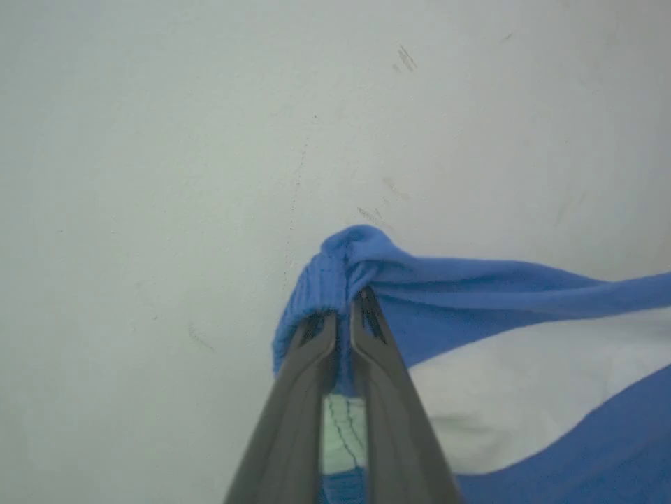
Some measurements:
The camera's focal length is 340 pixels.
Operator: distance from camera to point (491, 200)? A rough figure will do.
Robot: Roughly 25 centimeters.
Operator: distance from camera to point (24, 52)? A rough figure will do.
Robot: Roughly 17 centimeters.
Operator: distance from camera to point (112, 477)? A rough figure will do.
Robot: Roughly 28 centimeters.
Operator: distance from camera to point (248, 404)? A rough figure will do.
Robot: Roughly 27 centimeters.
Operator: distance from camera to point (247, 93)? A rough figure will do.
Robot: Roughly 20 centimeters.
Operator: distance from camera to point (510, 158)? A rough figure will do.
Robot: Roughly 25 centimeters.
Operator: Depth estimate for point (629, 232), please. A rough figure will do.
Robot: Roughly 28 centimeters.
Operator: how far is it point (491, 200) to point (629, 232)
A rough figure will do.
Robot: Roughly 15 centimeters.
